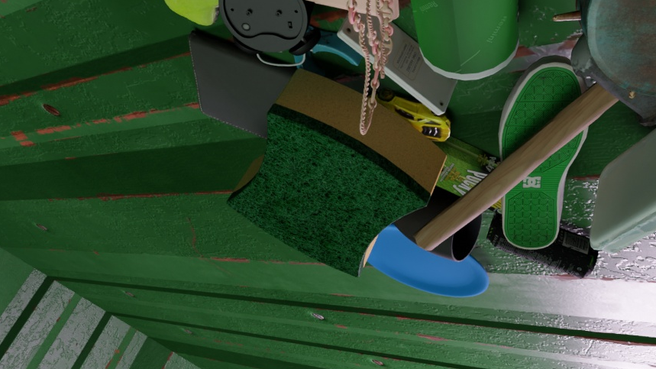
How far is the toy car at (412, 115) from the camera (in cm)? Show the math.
Endpoints: (377, 97), (450, 134)
Actual size ~ 9.4 cm
Size in pixels = sqrt((450 - 377)**2 + (134 - 97)**2) = 82 px
Focal length ~ 700 px
Depth = focal length * actual size / size in pixels = 700 * 9.4 / 82 = 80.2 cm
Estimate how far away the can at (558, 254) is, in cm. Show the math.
Endpoints: (490, 225), (597, 261)
Actual size ~ 14.5 cm
Size in pixels = sqrt((597 - 490)**2 + (261 - 225)**2) = 113 px
Depth = focal length * actual size / size in pixels = 700 * 14.5 / 113 = 89.8 cm
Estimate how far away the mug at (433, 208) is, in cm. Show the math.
Endpoints: (402, 217), (468, 256)
Actual size ~ 10.2 cm
Size in pixels = sqrt((468 - 402)**2 + (256 - 217)**2) = 77 px
Depth = focal length * actual size / size in pixels = 700 * 10.2 / 77 = 92.7 cm
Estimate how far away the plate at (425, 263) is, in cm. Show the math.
Endpoints: (373, 244), (486, 289)
Actual size ~ 19.2 cm
Size in pixels = sqrt((486 - 373)**2 + (289 - 244)**2) = 122 px
Depth = focal length * actual size / size in pixels = 700 * 19.2 / 122 = 110.2 cm
